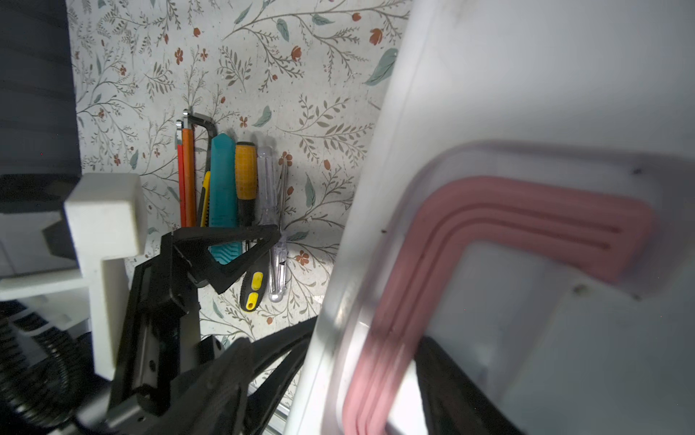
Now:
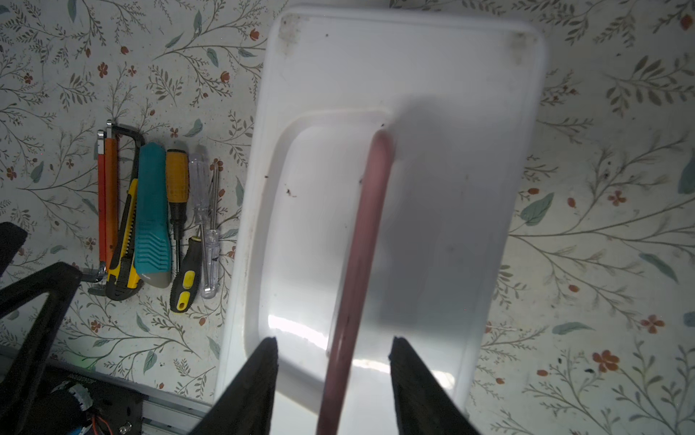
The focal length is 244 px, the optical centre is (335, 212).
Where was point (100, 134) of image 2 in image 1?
[178, 124]
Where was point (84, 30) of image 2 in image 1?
[163, 15]
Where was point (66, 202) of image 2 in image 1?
[156, 189]
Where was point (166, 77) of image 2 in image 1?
[235, 59]
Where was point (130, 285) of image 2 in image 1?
hidden
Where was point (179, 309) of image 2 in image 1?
[248, 308]
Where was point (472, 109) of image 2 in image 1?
out of view
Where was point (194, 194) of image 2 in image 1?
[262, 192]
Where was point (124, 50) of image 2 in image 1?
[196, 32]
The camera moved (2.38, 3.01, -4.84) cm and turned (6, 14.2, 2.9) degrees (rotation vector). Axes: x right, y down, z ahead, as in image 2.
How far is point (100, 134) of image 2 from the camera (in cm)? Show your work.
Same point in image 1: (178, 124)
Lens distortion: small
With the camera's turn undone = (178, 124) rotated by (-6, -14.2, -2.9) degrees = (77, 147)
Parallax in x = 77 − 100 = -23 px
Pixels from centre = 77 − 335 = -258 px
Depth = (focal length × move right − pixels from centre × move ahead) / parallax = (244 × 2.38 − (-258) × (-4.84)) / (-23) = (580.72 − 1248.72) / (-23) = -668 / (-23) = 29.0 cm
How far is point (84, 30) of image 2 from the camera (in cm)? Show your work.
Same point in image 1: (163, 15)
Lens distortion: small, but non-square pixels can throw off triangulation
Depth ≈ 31.1 cm
